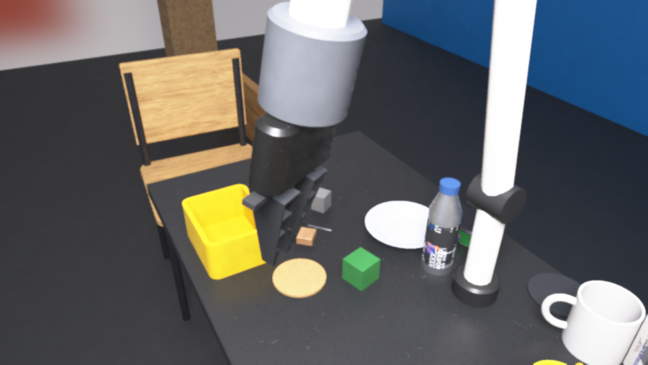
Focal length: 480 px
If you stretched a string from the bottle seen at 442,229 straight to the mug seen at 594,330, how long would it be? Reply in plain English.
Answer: It's about 23.6 centimetres.
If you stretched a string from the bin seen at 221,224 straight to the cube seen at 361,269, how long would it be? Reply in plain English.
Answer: It's about 29.6 centimetres.
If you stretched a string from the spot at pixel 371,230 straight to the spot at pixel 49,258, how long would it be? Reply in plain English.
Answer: It's about 176.4 centimetres.
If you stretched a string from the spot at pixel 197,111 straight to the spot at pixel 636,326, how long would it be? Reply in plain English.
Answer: It's about 156.4 centimetres.
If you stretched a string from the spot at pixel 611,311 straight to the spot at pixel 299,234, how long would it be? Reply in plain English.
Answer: It's about 48.5 centimetres.
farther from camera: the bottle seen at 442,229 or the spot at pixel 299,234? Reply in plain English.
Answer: the spot at pixel 299,234
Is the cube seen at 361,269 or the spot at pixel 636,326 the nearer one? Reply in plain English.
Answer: Closer: the spot at pixel 636,326
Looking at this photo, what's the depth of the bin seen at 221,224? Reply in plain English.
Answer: Depth: 89.2 centimetres.
